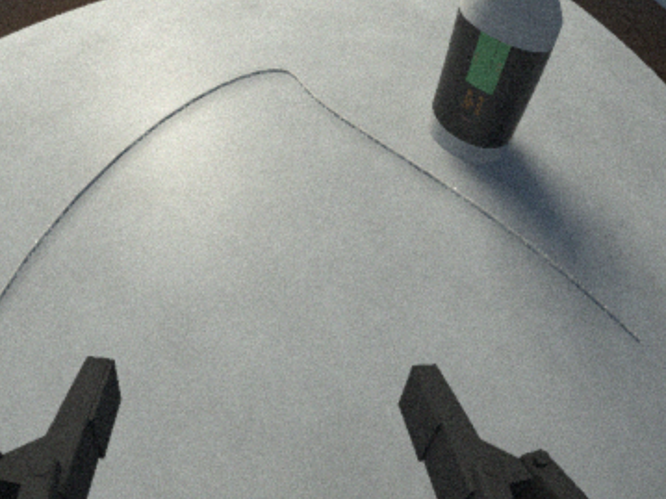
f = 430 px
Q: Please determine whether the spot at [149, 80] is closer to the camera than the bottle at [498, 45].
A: No.
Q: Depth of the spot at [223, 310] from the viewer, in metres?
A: 0.207 metres.
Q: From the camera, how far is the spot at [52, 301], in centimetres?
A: 19.5 centimetres.
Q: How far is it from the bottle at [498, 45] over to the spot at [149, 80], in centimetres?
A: 25.1 centimetres.
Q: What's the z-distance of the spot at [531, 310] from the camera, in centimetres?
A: 22.6 centimetres.
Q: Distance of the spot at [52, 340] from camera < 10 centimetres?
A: No.
